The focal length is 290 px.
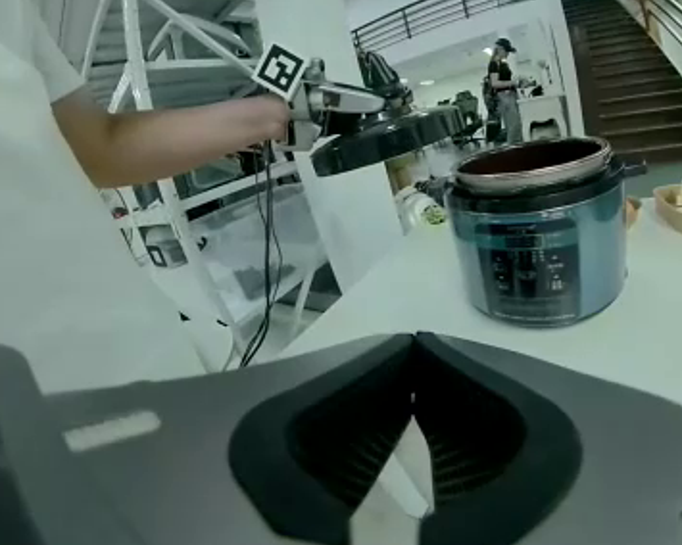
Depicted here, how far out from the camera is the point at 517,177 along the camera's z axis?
0.820 ft

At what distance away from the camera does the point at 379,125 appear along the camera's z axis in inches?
13.57

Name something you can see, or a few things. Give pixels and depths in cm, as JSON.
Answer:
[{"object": "lid", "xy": [389, 139], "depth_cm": 31.4}, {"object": "cooker", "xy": [538, 233], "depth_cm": 24.5}]

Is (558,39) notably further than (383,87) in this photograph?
Yes

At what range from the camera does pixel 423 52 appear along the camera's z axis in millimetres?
5198

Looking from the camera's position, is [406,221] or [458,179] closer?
[458,179]

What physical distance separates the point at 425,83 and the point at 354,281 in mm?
7175

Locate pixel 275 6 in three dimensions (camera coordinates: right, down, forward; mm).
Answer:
(-288, -878, 759)

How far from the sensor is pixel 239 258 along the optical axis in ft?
3.525

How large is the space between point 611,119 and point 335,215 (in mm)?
2934

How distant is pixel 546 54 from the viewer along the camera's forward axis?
1981 millimetres

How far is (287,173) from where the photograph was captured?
3.541ft

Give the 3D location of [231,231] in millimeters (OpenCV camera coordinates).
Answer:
(-379, -130, 1013)

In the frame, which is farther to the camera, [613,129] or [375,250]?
[613,129]

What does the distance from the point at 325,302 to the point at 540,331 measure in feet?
4.742

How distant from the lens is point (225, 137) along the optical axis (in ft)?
1.362

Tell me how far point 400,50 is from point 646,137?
19.605 feet

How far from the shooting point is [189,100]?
1.204 meters
